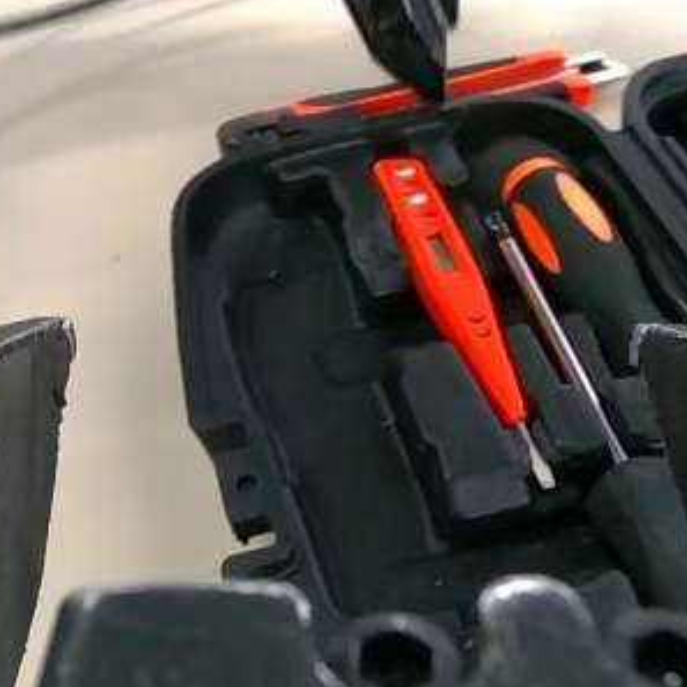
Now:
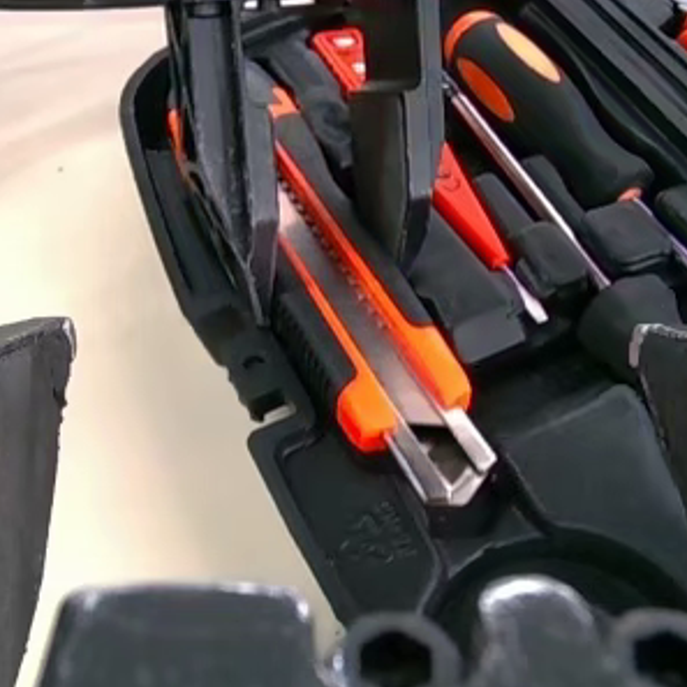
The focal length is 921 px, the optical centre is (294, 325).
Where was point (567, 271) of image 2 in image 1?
[584, 440]
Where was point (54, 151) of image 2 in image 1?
[112, 239]
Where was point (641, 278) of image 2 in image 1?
[659, 459]
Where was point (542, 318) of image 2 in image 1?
[549, 484]
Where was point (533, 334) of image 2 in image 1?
[537, 498]
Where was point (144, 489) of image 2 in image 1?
hidden
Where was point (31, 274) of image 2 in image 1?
hidden
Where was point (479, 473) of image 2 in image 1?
hidden
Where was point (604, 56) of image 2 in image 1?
[660, 221]
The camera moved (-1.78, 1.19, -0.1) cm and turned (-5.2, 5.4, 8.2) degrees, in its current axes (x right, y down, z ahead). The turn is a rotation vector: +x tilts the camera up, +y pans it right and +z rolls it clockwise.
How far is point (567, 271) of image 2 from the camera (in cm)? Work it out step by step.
In image 1: (584, 440)
Lens distortion: small
With the camera's turn undone = (584, 440) rotated by (5.2, -5.4, -8.2) degrees = (497, 319)
Shift in x = 497 - 567 = -70 px
Pixels from centre = 497 - 294 = 203 px
Depth = (focal length × move right - pixels from centre × move ahead) / shift = (921 × (-1.78) - 203 × (-0.1)) / (-70) = (-1639.38 - (-20.3)) / (-70) = -1619.08 / (-70) = 23.1 cm
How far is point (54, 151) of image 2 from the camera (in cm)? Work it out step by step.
In image 1: (112, 239)
Lens distortion: small
With the camera's turn undone = (112, 239) rotated by (5.2, -5.4, -8.2) degrees = (0, 185)
Shift in x = 0 - 54 = -54 px
Pixels from centre = 0 - 294 = -294 px
Depth = (focal length × move right - pixels from centre × move ahead) / shift = (921 × (-1.78) - (-294) × (-0.1)) / (-54) = (-1639.38 - 29.4) / (-54) = -1668.78 / (-54) = 30.9 cm
